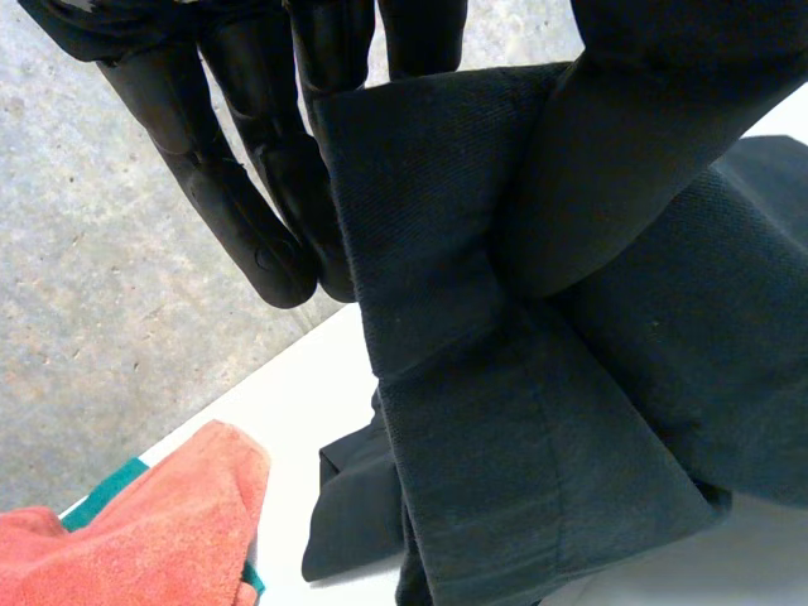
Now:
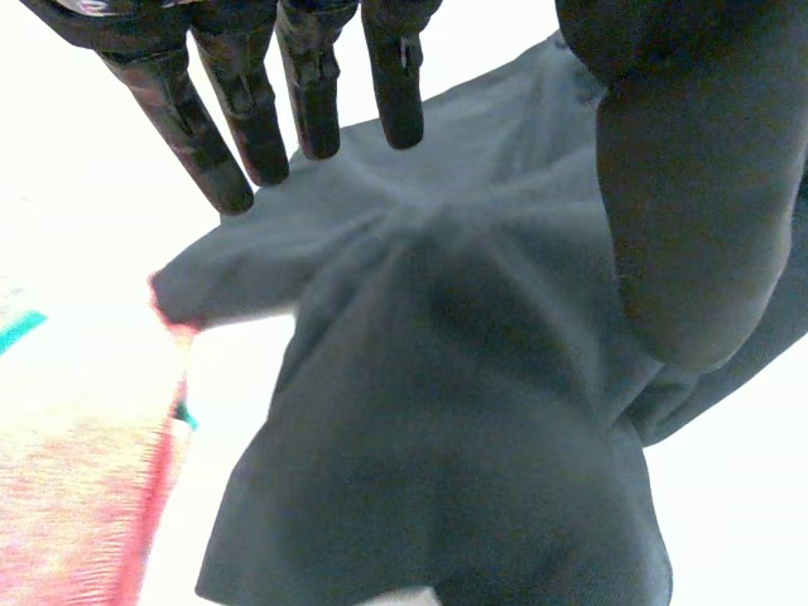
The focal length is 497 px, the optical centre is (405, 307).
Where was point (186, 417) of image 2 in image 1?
[253, 580]
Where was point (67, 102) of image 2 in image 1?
[174, 288]
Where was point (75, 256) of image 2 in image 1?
[169, 409]
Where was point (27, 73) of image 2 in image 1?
[148, 271]
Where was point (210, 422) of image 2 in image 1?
[271, 585]
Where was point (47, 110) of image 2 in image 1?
[159, 296]
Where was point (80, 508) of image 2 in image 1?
out of view
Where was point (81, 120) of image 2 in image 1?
[183, 300]
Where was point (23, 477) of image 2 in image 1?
out of view
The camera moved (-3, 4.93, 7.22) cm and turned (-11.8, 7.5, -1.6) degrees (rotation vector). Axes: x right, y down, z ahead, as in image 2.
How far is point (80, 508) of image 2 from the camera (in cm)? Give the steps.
In image 1: out of view, so can't triangulate
Estimated depth ≈ 20.4 cm
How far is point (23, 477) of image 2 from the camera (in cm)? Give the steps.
In image 1: out of view, so can't triangulate
Estimated depth ≈ 21.1 cm
